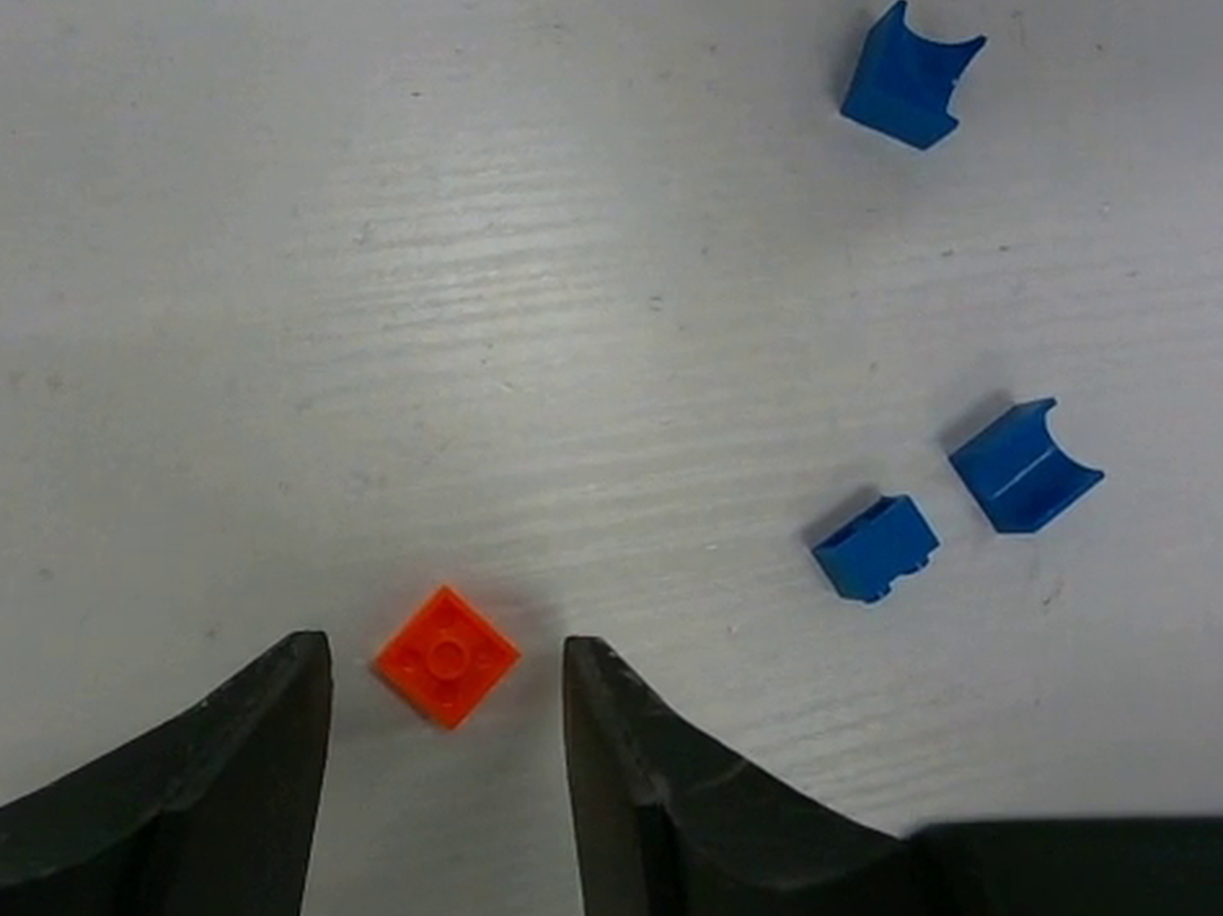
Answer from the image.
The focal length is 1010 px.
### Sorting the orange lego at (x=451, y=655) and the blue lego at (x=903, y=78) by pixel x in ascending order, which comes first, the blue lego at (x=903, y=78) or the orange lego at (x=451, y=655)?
The orange lego.

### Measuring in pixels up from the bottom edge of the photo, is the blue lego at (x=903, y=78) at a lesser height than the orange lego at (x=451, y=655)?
No.

